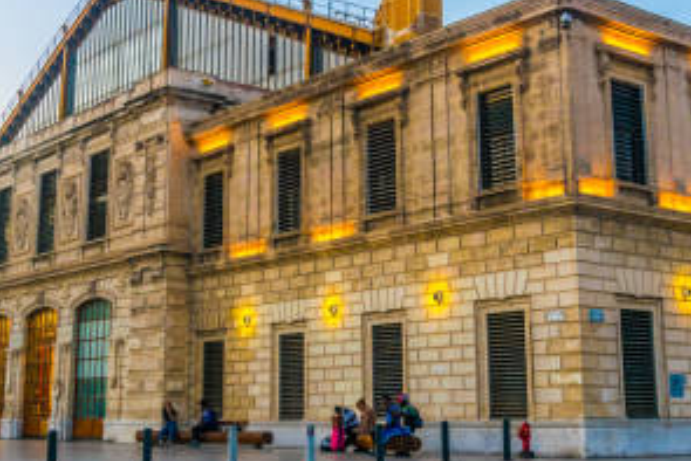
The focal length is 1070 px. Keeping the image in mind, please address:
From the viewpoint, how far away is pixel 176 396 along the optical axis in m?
33.7

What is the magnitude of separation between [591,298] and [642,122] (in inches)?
193

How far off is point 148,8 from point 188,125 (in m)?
14.4

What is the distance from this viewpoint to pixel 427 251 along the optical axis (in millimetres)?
26423

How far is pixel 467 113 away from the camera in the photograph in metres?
25.8

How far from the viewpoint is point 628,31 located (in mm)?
24941

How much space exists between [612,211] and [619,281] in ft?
5.05

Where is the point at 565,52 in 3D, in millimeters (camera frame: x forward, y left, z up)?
(23483, -4876, 3946)

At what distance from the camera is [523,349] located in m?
23.9

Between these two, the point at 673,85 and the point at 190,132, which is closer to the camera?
the point at 673,85

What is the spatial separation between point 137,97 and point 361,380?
14.1 m

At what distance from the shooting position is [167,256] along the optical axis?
34.2m

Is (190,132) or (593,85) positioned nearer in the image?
(593,85)

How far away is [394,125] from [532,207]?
5.83 meters

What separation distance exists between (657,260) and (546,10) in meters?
6.21

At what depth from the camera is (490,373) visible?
24.7m

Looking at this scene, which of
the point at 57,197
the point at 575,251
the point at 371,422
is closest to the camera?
the point at 575,251

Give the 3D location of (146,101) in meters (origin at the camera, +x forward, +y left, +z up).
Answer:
(35.89, 6.74, 4.36)

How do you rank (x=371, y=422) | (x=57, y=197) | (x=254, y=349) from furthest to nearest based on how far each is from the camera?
(x=57, y=197) > (x=254, y=349) > (x=371, y=422)

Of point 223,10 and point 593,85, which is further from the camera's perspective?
point 223,10

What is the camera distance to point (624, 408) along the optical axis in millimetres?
23104

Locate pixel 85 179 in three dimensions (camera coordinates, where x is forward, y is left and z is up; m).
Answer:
(38.54, 9.40, 1.87)

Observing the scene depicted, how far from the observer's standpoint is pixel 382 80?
28.4 m
